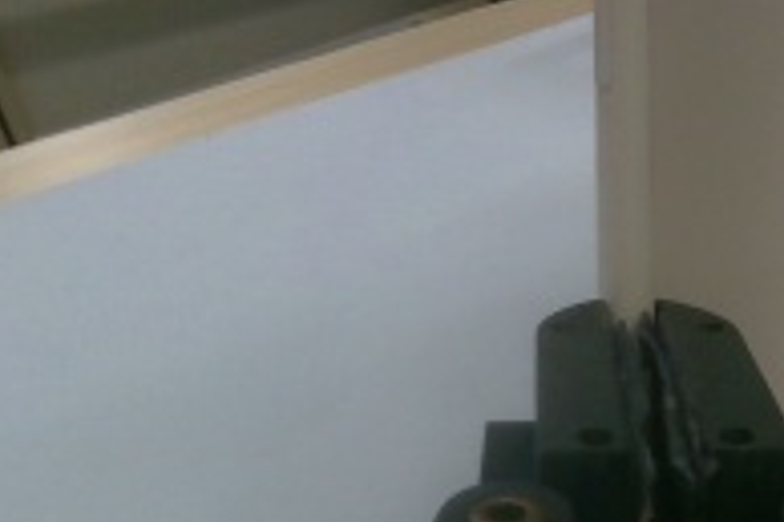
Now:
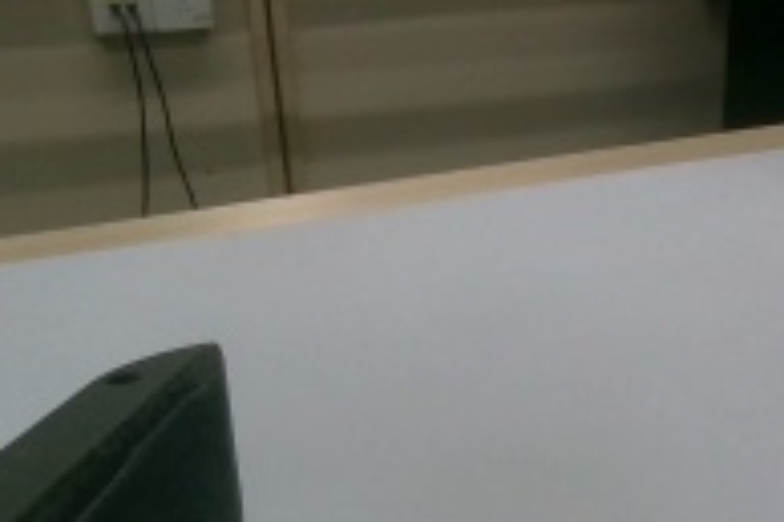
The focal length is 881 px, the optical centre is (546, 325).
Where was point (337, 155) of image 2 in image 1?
[47, 62]
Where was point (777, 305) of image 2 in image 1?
[403, 337]
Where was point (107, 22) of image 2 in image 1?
out of view
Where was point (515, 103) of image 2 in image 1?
out of view
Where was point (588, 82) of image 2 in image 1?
out of view
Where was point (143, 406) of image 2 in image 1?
on the gripper
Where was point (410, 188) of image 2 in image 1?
out of view
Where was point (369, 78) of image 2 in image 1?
out of view
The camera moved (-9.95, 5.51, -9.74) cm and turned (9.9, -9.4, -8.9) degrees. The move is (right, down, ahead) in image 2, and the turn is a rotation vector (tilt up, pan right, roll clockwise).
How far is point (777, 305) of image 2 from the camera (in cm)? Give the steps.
Match in image 1: (403, 337)
Lens distortion: small
Corrected for the turn = (403, 337) rotated by (-9.9, 9.4, 8.9) degrees = (535, 478)
Disparity in x = 535 - 777 = -242 px
Pixels from centre = 535 - 546 = -11 px
Depth = (focal length * move right - pixels from centre * move ahead) / disparity = (881 * (-9.95) - (-11) * (-9.74)) / (-242) = (-8765.95 - 107.14) / (-242) = -8873.09 / (-242) = 36.7 cm
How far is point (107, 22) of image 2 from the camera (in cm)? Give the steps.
Match in image 1: out of view, so can't triangulate
Depth ≈ 127.4 cm
